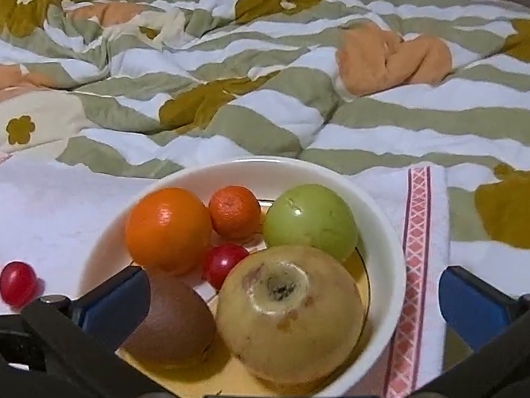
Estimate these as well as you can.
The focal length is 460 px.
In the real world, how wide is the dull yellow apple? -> 6.7 cm
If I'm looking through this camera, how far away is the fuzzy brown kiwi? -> 22.4 cm
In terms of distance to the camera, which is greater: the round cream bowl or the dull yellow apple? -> the round cream bowl
